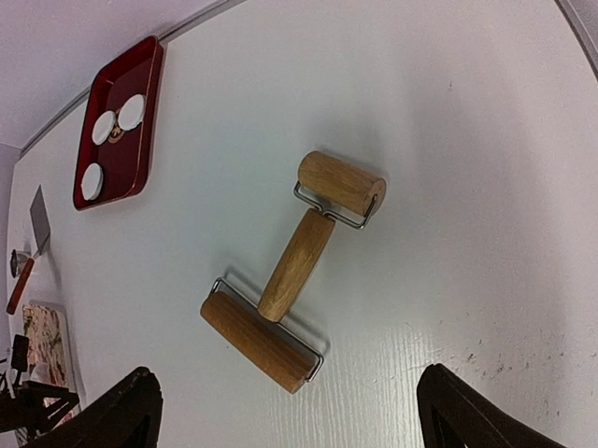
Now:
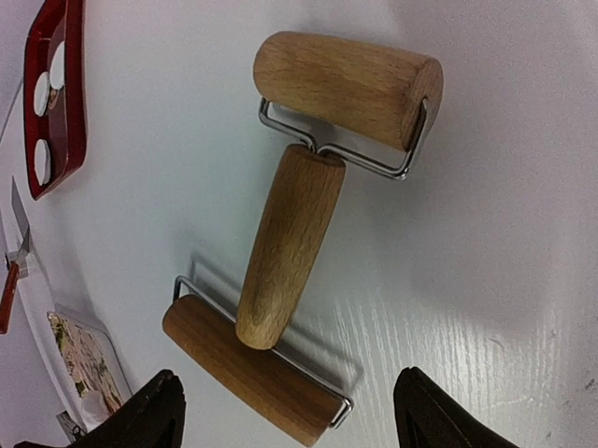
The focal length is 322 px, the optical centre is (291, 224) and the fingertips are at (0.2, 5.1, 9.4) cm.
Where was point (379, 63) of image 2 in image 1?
[357, 177]
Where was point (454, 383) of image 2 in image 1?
[384, 352]
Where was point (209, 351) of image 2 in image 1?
[235, 323]
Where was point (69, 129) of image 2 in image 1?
[140, 165]
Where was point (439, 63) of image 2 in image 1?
[384, 179]
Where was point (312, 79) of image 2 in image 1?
[327, 179]
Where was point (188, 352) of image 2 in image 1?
[216, 326]
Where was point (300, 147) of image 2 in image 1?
[314, 211]
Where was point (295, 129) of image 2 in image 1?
[312, 201]
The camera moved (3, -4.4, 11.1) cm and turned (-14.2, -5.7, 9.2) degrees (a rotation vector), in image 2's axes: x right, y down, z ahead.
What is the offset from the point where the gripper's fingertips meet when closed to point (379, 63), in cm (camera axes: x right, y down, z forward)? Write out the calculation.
Match in image 1: (357, 177)
Lens distortion: too large to triangulate
Depth by eye ≈ 8.3 cm
Right of the camera ≈ 2.6 cm
Down from the camera ≈ -4.7 cm
Offset = (right, down, depth) − fingertips = (2.6, -4.7, 8.3) − (0.2, 5.1, 9.4) = (2.4, -9.8, -1.1) cm
Between the fingers? no
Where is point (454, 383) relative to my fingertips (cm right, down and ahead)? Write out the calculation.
Match in image 1: (384, 352)
Lens distortion: too large to triangulate
Depth by eye ≈ 11.7 cm
Right of the camera ≈ 7.1 cm
Down from the camera ≈ 7.0 cm
Offset = (right, down, depth) − fingertips = (7.1, 7.0, 11.7) − (0.2, 5.1, 9.4) = (6.9, 1.9, 2.3) cm
Between the fingers? no
